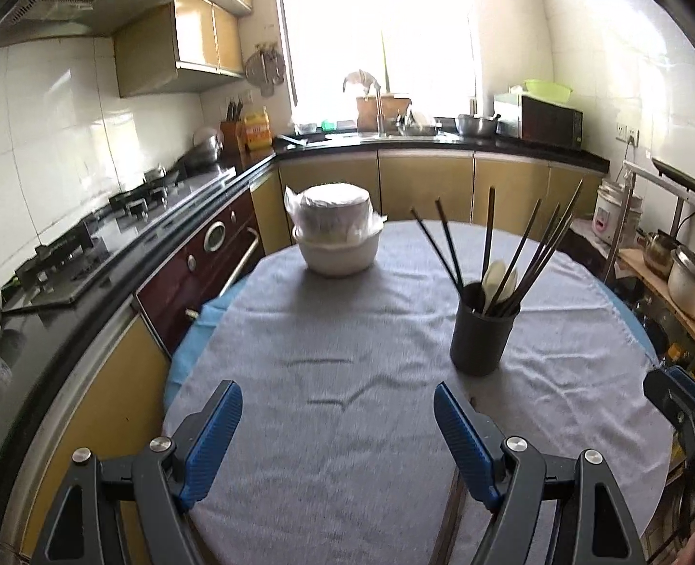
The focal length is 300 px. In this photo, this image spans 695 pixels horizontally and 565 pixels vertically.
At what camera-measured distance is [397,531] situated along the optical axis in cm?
20.4

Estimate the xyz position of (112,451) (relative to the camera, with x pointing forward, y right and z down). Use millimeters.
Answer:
(258, -322, 225)

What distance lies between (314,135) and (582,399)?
1.712 metres

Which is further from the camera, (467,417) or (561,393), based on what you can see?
(561,393)

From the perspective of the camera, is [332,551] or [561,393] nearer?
[332,551]

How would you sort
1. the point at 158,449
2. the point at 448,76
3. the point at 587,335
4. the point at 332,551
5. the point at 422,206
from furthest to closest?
1. the point at 448,76
2. the point at 422,206
3. the point at 587,335
4. the point at 332,551
5. the point at 158,449

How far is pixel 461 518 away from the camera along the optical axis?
204 mm

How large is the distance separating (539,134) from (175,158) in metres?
1.866

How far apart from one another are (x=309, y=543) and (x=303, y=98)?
192.7cm

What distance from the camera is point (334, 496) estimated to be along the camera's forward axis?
24.2 centimetres

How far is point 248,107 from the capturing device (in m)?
1.472

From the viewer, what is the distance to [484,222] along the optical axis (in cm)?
127.3

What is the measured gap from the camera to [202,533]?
19.7 cm

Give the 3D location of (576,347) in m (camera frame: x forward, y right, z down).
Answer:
(0.364, 0.372, 0.095)

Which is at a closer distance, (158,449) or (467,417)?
(158,449)

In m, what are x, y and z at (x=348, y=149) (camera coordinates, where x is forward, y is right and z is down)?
(1.137, 0.008, -0.551)

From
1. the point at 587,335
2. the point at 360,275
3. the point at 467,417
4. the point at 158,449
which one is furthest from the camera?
the point at 360,275

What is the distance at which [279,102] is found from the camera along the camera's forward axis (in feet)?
4.876

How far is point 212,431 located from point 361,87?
1.617m

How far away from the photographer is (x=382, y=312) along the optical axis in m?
0.485

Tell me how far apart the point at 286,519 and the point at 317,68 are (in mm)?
1946

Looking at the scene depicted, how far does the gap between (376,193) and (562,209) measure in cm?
96.5

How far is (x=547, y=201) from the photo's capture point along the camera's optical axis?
3.856ft
